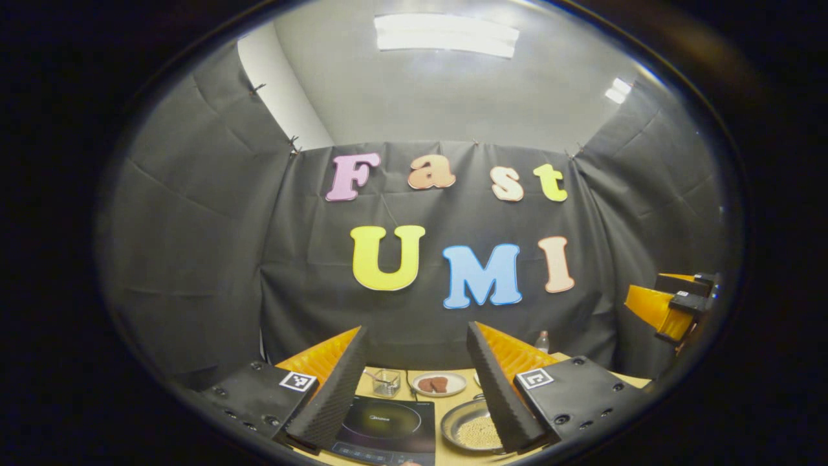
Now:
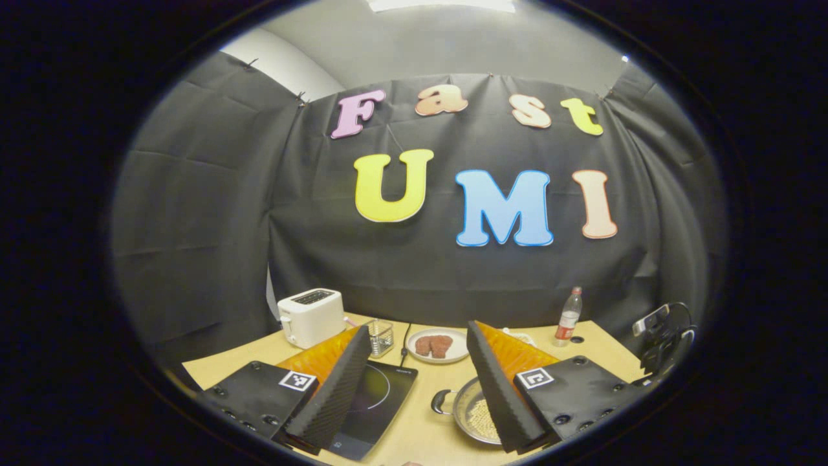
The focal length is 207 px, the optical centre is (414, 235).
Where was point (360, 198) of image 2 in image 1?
[358, 267]
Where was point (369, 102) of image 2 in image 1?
[364, 166]
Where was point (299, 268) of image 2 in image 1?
[295, 326]
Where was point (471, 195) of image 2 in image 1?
[456, 268]
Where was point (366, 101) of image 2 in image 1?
[361, 165]
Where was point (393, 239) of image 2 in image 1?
[388, 303]
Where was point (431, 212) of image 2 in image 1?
[422, 281]
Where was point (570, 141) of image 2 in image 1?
[538, 210]
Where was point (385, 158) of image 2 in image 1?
[381, 231]
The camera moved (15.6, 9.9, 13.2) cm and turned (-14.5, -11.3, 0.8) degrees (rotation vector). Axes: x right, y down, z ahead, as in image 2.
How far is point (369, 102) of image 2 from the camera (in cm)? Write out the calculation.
Same point in image 1: (364, 166)
Lens distortion: too large to triangulate
Depth ≈ 90.7 cm
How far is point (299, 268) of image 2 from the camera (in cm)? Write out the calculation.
Same point in image 1: (295, 326)
Lens distortion: too large to triangulate
Depth ≈ 92.5 cm
